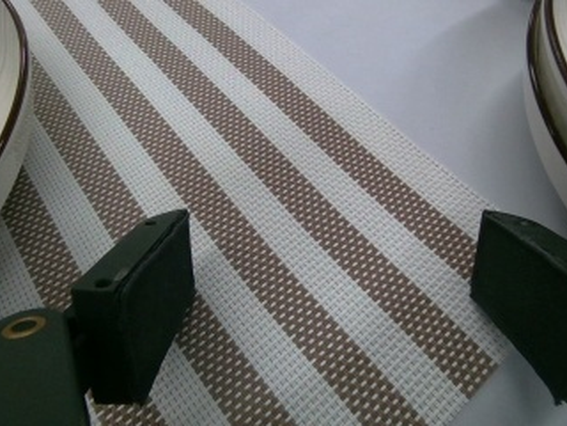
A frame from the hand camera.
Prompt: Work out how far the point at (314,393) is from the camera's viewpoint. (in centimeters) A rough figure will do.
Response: 9 cm.

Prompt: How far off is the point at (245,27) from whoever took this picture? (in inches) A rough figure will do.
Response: 6 in.

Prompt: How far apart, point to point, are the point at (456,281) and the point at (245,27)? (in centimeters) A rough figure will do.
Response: 13 cm.

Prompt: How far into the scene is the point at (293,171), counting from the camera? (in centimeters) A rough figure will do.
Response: 12 cm.

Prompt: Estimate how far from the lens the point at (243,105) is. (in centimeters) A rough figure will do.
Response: 14 cm.

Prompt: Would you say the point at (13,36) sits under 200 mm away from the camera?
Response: Yes.

